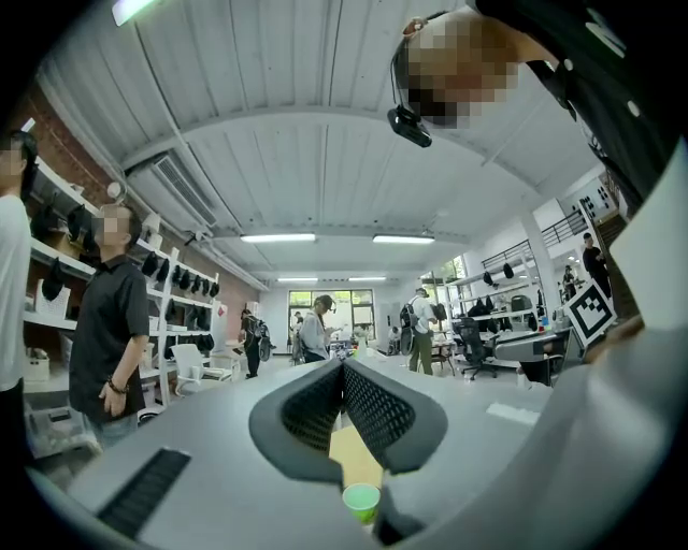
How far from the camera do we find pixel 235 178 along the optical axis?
1.647 meters

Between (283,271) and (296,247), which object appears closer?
(296,247)

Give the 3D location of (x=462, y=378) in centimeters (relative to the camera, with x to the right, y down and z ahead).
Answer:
(206.4, 173.1, 210.5)

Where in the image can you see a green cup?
(362,500)

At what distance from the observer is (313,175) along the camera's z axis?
1.786 m

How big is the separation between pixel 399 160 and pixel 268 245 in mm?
2952

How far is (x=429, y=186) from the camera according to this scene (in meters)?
1.931

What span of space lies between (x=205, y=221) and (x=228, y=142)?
123.0 cm

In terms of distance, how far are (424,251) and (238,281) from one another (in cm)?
520.0

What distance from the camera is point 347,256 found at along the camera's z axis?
415.5 cm

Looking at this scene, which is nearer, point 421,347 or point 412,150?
point 412,150

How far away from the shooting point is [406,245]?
143.70 inches

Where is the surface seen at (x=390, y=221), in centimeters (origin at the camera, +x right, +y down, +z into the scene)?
(89.3, -100.7, 278.0)

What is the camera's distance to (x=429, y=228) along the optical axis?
2925mm

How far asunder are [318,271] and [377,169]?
3176 millimetres

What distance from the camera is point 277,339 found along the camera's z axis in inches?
189.26

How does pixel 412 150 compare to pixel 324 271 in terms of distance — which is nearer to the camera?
pixel 412 150

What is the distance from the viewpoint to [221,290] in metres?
3.333
